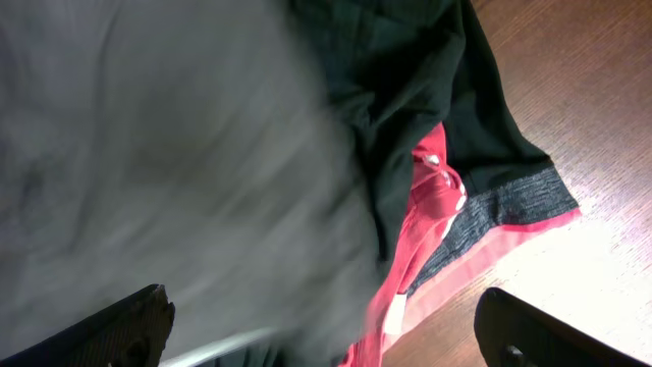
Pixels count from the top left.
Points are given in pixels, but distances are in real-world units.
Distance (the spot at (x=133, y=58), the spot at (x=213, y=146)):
9.3 cm
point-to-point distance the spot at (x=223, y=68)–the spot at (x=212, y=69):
0.9 cm
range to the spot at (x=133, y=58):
26.2 cm
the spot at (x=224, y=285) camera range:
29.0 cm
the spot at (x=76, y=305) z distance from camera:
28.9 cm
